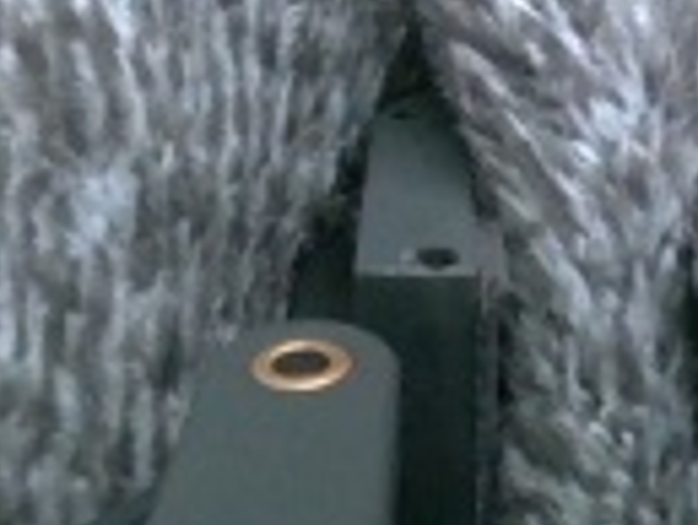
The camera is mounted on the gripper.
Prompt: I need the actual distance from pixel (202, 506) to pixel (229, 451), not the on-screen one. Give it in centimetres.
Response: 0.5cm

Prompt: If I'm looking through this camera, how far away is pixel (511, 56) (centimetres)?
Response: 9.0cm

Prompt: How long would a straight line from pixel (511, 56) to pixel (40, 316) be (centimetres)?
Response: 5.1cm

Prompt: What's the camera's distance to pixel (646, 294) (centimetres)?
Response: 8.5cm

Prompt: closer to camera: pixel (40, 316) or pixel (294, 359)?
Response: pixel (294, 359)

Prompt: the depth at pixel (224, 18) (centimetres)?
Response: 11.7cm

